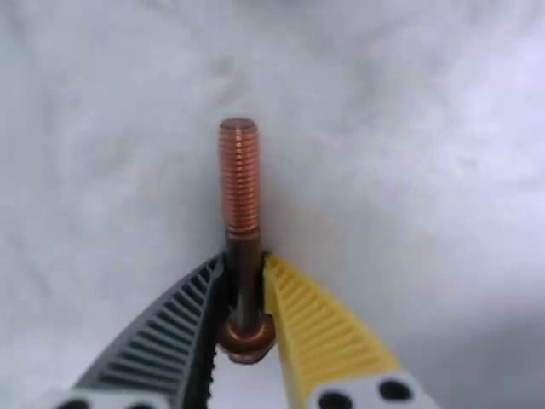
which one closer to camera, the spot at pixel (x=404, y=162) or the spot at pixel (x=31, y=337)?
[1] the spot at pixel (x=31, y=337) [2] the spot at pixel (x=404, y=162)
[2] the spot at pixel (x=404, y=162)
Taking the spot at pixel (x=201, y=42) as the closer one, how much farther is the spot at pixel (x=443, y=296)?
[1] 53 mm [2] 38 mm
[2] 38 mm
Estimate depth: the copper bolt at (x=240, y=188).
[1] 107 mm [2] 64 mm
[1] 107 mm
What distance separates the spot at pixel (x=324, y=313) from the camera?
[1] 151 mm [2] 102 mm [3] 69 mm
[2] 102 mm
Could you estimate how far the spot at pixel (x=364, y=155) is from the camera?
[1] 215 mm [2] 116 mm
[2] 116 mm
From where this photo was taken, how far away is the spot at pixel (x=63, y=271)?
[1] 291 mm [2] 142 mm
[2] 142 mm
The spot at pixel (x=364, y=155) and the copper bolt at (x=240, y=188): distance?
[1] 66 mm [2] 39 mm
[2] 39 mm
